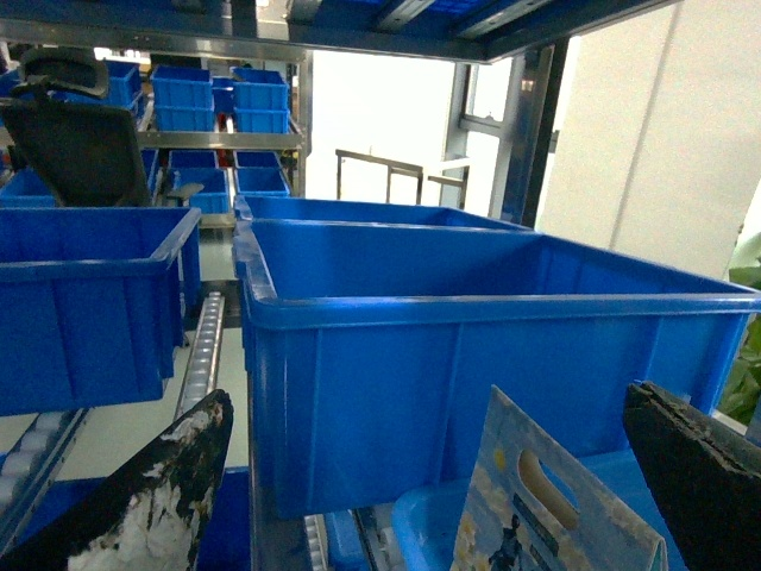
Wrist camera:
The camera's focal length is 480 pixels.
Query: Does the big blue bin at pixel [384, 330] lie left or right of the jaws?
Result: left
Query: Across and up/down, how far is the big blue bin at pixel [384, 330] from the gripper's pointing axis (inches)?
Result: left by 1 / down by 4
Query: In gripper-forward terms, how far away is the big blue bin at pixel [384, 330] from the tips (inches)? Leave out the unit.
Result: 7
